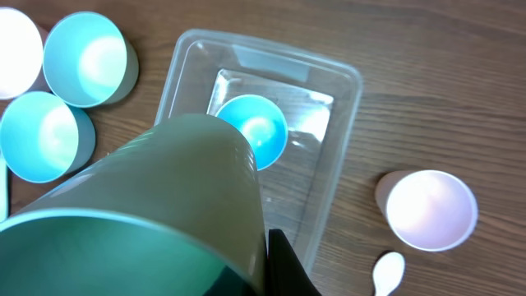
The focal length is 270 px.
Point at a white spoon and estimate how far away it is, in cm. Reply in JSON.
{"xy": [389, 266], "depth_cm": 32.4}
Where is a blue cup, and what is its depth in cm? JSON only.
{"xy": [255, 115], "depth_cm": 27.6}
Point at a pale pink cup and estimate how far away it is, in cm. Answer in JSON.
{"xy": [426, 201], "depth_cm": 28.2}
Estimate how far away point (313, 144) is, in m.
0.340
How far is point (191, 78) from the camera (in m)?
0.292
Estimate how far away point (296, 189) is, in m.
0.344
